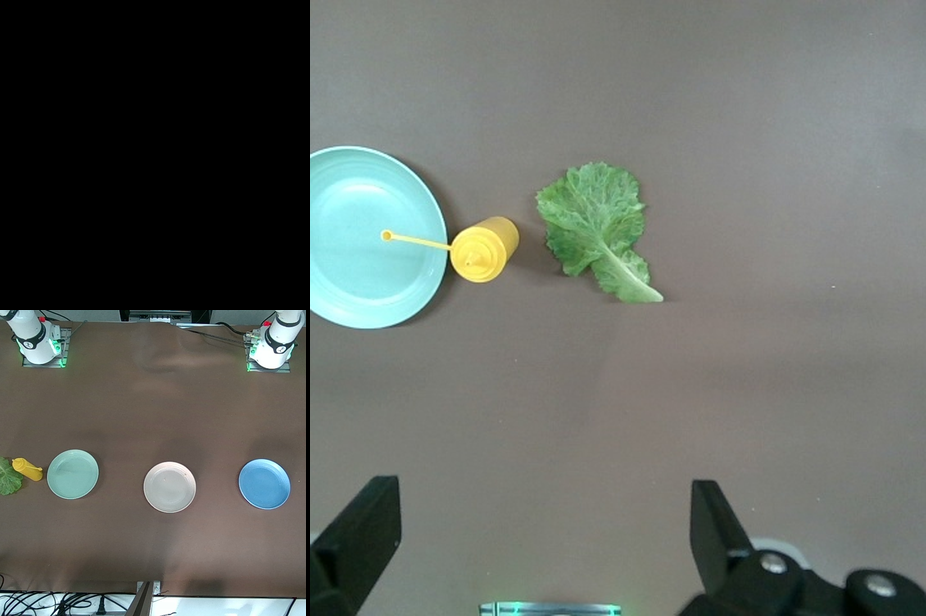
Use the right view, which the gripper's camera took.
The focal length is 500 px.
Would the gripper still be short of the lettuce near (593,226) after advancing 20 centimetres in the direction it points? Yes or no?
yes
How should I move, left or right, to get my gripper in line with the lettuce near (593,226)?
right
